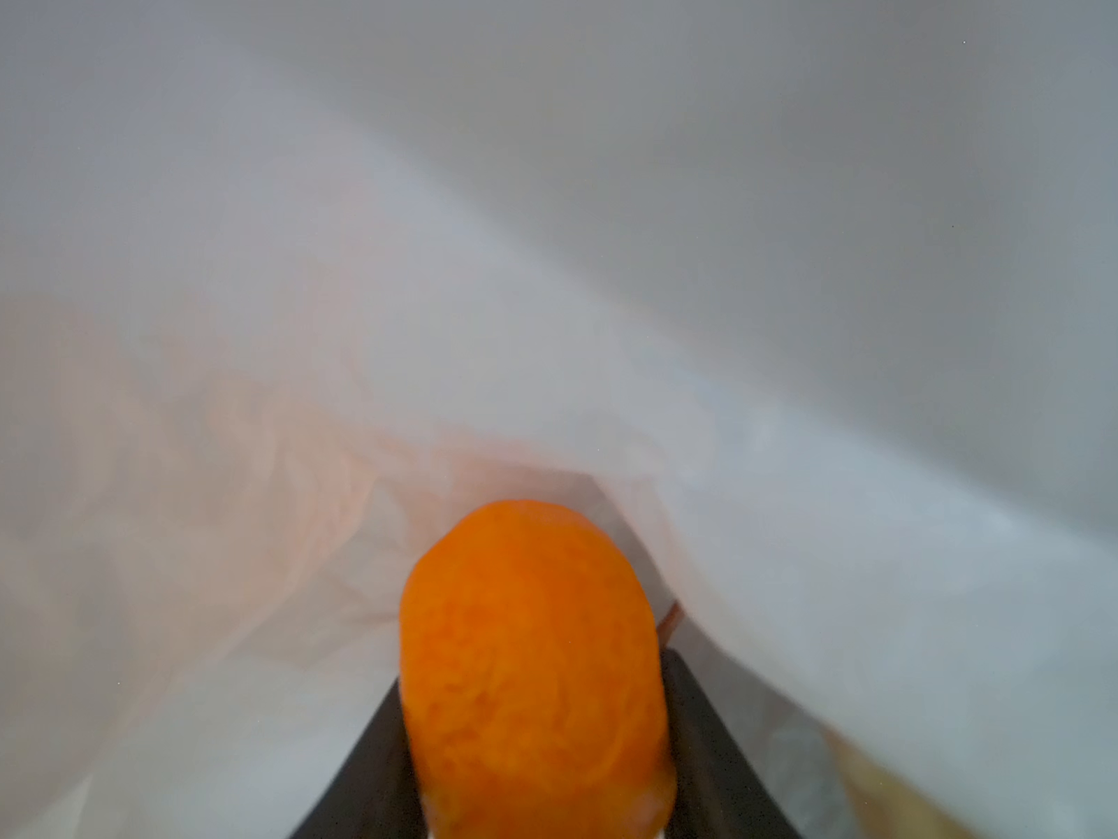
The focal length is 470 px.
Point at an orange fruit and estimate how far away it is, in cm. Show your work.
Position in the image: (533, 703)
Opposite edges: (400, 692), (658, 659)
Size in the image = sqrt((658 - 400)^2 + (692 - 659)^2) = 260 px
Actual size ≈ 4.2 cm
Distance from the camera = focal length * actual size / size in the image = 470 * 4.2 / 260 = 7.6 cm
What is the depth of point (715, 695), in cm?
10.8
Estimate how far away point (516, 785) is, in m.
0.066
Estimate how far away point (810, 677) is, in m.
0.103
